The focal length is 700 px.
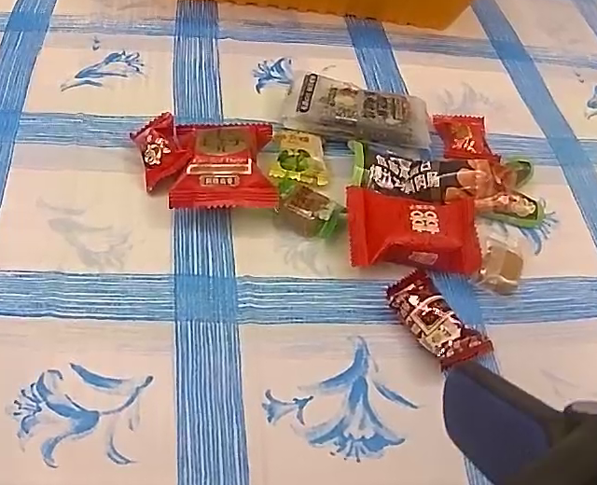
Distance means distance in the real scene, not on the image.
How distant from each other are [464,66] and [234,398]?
11.82 inches

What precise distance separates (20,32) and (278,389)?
29.5 centimetres

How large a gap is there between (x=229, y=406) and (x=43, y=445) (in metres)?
0.077

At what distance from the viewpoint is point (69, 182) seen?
1.121 ft

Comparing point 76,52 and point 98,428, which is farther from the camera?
point 76,52

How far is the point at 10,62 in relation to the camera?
15.59 inches

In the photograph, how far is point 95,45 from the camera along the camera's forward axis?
1.375 feet

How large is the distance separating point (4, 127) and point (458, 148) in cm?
25.5

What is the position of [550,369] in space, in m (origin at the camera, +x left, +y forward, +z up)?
(-0.122, 0.315, -0.061)

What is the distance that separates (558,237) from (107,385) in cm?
25.3

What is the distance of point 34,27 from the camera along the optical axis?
0.422m

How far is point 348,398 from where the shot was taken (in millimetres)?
290

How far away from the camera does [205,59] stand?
16.83 inches

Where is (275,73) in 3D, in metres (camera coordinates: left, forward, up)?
(0.014, 0.429, 0.106)

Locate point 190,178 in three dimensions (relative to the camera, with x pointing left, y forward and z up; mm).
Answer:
(50, 324, 30)

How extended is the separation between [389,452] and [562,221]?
0.601 feet

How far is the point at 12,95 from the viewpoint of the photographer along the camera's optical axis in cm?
37.7

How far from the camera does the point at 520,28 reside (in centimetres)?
52.1

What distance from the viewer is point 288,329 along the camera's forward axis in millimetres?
308
